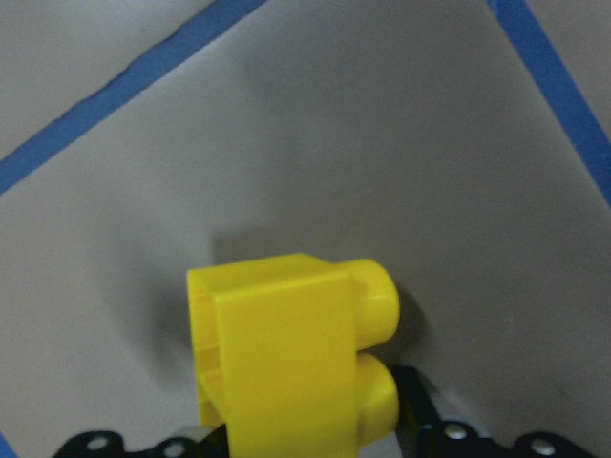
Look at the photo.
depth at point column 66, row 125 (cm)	15.8
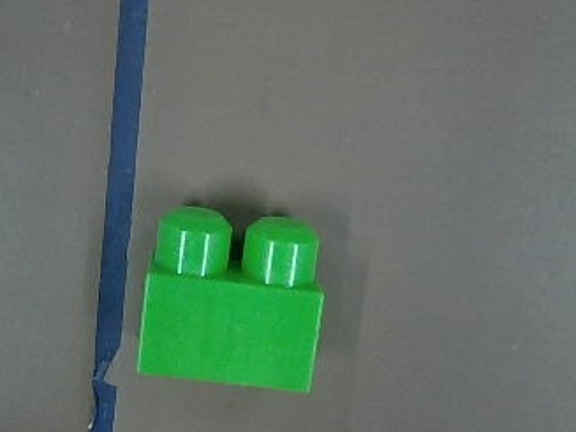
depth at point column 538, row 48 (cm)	30.8
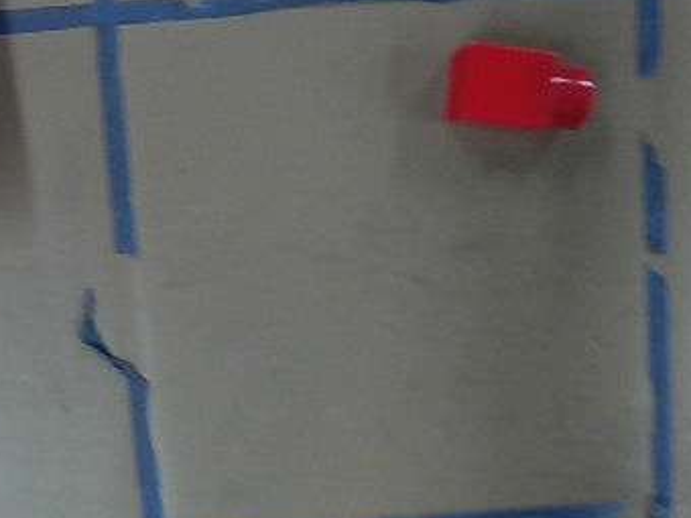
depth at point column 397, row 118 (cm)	42.5
